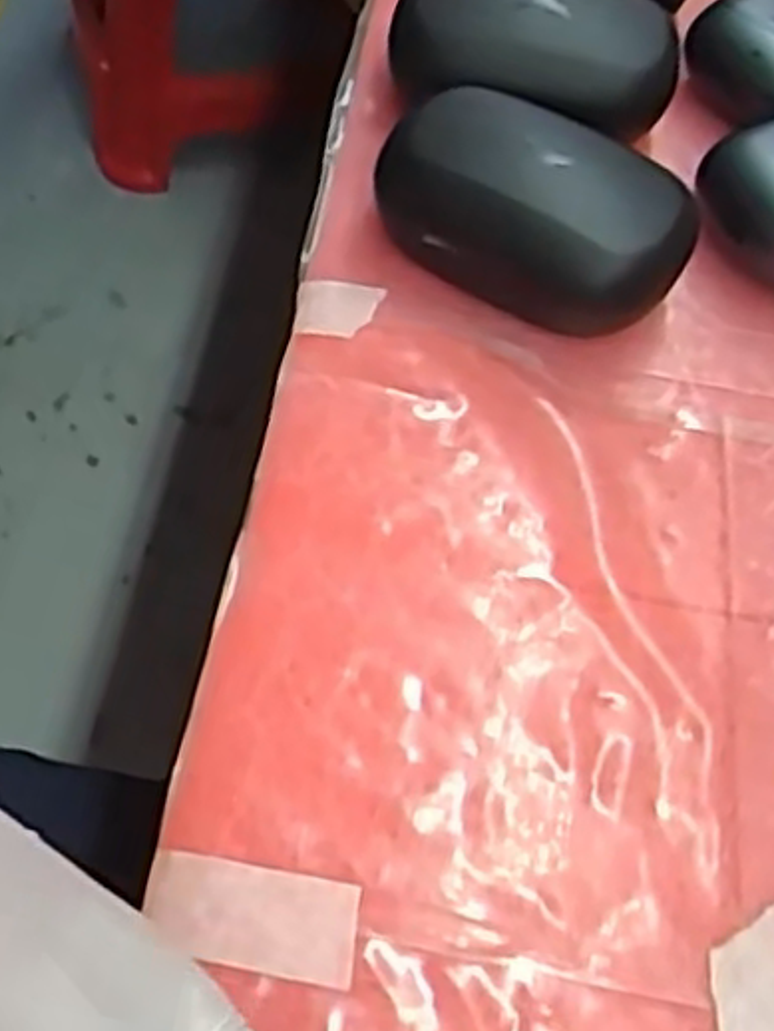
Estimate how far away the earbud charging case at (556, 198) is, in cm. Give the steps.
Opposite edges: (387, 137), (676, 282)
Physical span ≈ 9.0 cm
Span in the image = √((676 - 387)² + (282 - 137)²) = 323 px
Focal length ≈ 1230 px
Distance from the camera = focal length × physical span / span in the image = 1230 × 9.0 / 323 = 34.3 cm
